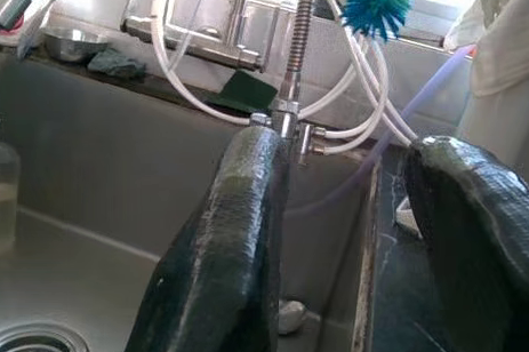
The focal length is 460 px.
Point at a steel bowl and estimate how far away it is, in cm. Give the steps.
Position in the image: (66, 45)
Endpoints: (45, 43), (105, 48)
Size in pixels = sqrt((105 - 45)^2 + (48 - 43)^2) = 60 px
Real size ≈ 7.6 cm
Distance = focal length * real size / size in pixels = 460 * 7.6 / 60 = 58.3 cm
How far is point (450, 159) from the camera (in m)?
0.08
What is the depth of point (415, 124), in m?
0.53
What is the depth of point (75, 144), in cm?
59.5
